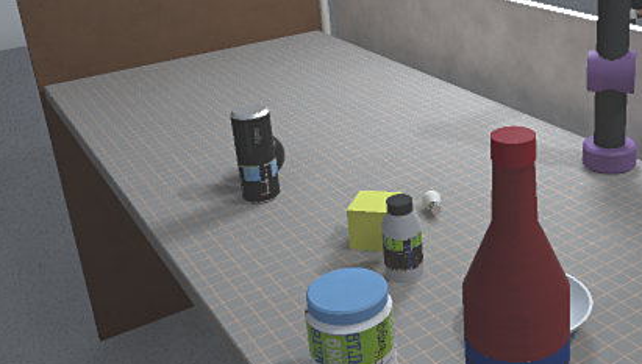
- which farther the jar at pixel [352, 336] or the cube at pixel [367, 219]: cube
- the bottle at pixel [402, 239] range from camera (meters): 0.88
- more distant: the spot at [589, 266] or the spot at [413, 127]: spot at [413, 127]
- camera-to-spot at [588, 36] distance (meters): 1.22
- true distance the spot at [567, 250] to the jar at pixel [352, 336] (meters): 0.35
